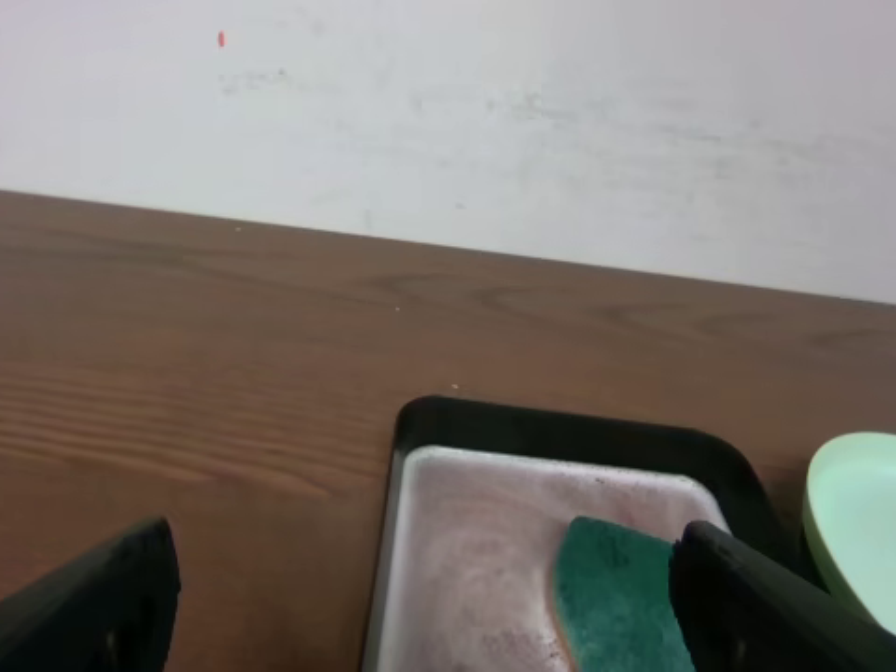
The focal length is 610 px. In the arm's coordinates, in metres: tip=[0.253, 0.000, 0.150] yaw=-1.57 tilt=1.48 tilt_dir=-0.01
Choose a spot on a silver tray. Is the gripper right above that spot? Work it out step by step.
Silver tray: at (426, 605)
Going straight down, the gripper lands: below the picture
Offset right in the picture ≈ 0.020 m
Offset up in the picture ≈ 0.094 m
Picture right, in the arm's axes = (cos(yaw), sin(yaw)) = (cos(-1.57), sin(-1.57)) = (0.001, -1.000)
Picture up, in the arm's axes = (-sin(yaw), cos(yaw)) = (1.000, 0.001)
Move = offset right × picture right + offset up × picture up = 0.020 × (0.001, -1.000) + 0.094 × (1.000, 0.001) = (0.094, -0.020) m
New position = tip + move = (0.253, 0.000) + (0.094, -0.020) = (0.347, -0.020) m
Distance to move = √(0.094² + (-0.020)²) = 0.096 m
Lined up (within 0.02 m)? 0.096 ≥ 0.02, so no
